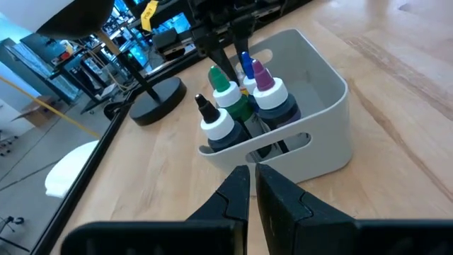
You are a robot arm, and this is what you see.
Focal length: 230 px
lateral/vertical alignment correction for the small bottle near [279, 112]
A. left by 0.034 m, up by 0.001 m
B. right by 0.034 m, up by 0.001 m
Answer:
B. right by 0.034 m, up by 0.001 m
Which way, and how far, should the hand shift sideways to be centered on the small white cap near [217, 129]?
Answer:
left by 0.020 m
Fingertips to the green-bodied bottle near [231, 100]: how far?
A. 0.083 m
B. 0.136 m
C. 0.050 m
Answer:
B. 0.136 m
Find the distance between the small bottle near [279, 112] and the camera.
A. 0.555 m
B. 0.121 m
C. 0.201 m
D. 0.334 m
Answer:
C. 0.201 m
